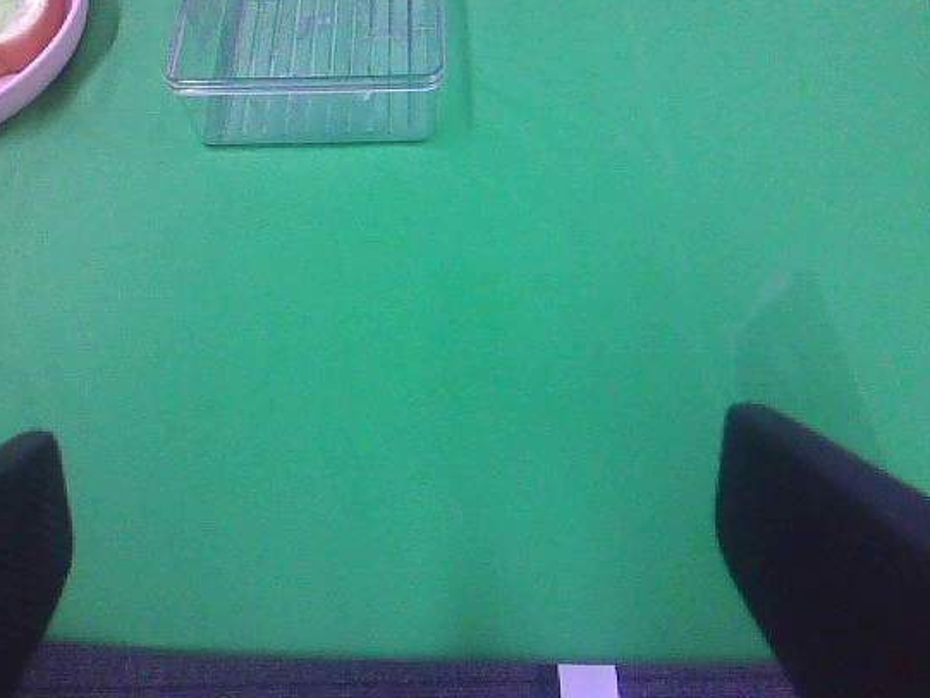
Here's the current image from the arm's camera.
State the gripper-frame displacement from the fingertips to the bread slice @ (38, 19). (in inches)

6.9 inches left; 1.0 inches up; 15.0 inches forward.

